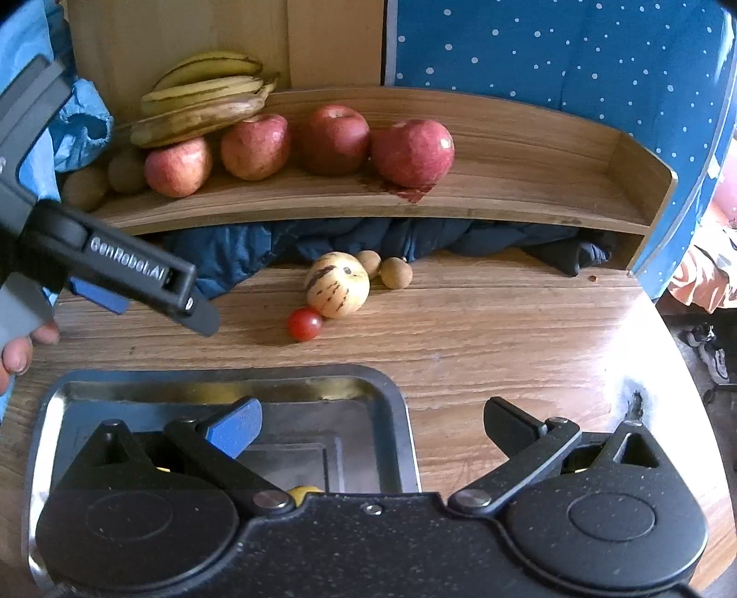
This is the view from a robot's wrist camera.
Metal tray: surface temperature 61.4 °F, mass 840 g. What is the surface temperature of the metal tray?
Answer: 61.4 °F
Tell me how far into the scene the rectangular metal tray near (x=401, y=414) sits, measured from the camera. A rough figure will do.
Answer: About 21 centimeters.
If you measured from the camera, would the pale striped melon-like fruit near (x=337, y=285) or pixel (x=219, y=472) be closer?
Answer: Pixel (x=219, y=472).
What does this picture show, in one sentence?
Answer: A black robotic gripper reaches over a wooden table with a metal tray and a few small round items, while more fruit sits on a curved wooden shelf behind and another gripper-like device comes in from the left.
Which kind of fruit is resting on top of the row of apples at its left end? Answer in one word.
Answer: Bananas
